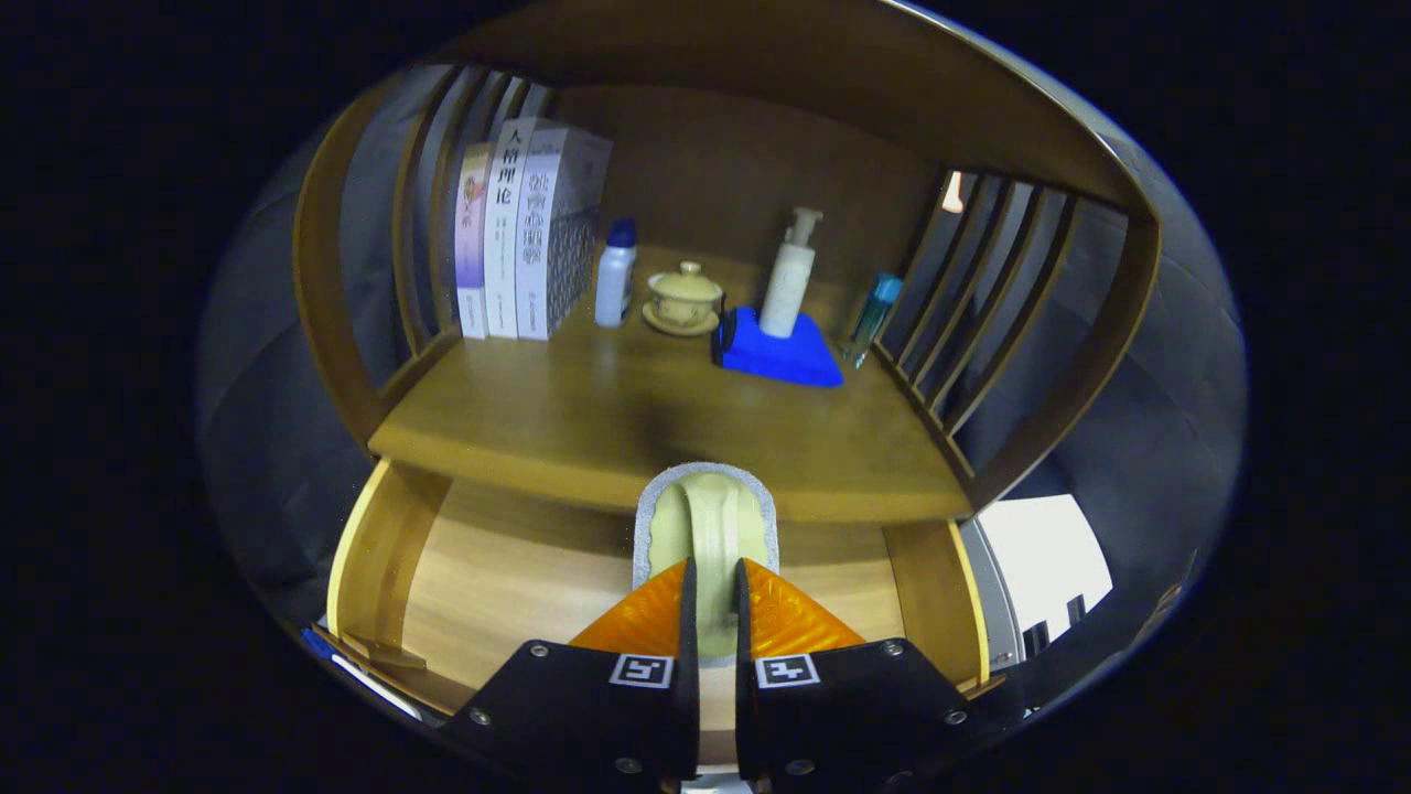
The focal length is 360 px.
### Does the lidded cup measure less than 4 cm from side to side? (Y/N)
N

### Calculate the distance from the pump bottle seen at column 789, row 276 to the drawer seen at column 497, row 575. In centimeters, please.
Around 44.7 cm

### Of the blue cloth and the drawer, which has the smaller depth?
The drawer

